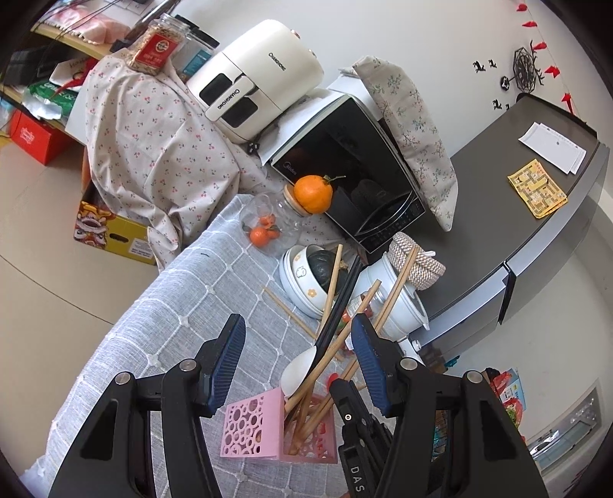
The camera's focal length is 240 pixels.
Which has the lower depth value, the white spoon at pixel (300, 369) or the grey checked tablecloth at pixel (161, 344)?
Answer: the white spoon
The spot at pixel (421, 225) vs the pink perforated holder at pixel (264, 429): is the first one farther from the camera?
Answer: yes
At what distance from the camera does the spot at pixel (356, 206) appear?
Answer: 65.5 cm
Could you estimate how far the spot at pixel (98, 251) is from the camera?
Answer: 46.5 cm
